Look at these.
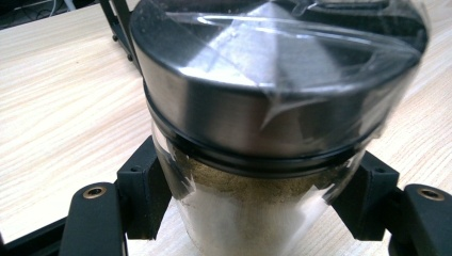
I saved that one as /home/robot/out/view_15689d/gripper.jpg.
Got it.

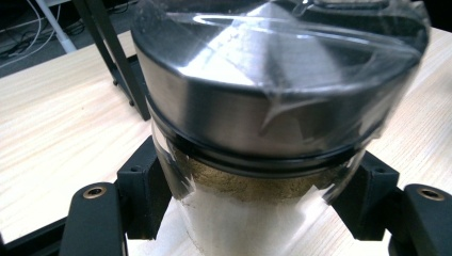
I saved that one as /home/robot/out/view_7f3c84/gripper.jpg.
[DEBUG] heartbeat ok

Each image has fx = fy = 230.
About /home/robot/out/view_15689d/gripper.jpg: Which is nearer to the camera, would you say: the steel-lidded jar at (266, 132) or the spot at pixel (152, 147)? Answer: Going with the steel-lidded jar at (266, 132).
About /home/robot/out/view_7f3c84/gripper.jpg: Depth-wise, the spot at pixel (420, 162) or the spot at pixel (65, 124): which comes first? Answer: That would be the spot at pixel (420, 162).
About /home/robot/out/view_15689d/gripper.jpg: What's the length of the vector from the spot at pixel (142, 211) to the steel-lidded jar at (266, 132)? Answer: Somewhere around 4.9 centimetres.
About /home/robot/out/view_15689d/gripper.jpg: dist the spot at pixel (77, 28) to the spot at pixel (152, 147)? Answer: Just about 34.1 centimetres.
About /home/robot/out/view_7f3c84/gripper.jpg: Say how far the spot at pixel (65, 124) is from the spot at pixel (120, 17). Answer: I get 205.2 centimetres.
